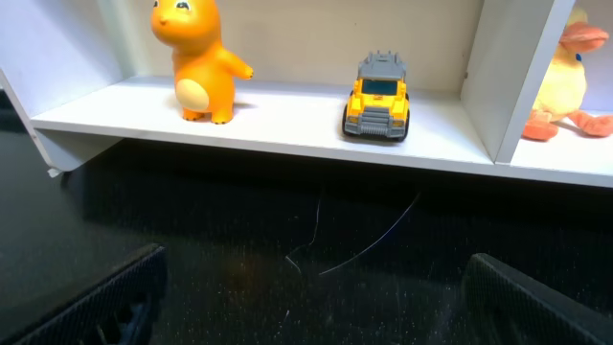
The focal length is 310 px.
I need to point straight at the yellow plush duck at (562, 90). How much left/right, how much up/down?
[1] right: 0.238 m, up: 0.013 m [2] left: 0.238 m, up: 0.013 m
1
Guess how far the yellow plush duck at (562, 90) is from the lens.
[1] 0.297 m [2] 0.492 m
1
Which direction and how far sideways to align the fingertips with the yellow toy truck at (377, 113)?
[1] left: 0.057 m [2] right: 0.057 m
2
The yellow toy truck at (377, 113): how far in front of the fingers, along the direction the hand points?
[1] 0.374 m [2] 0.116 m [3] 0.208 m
3
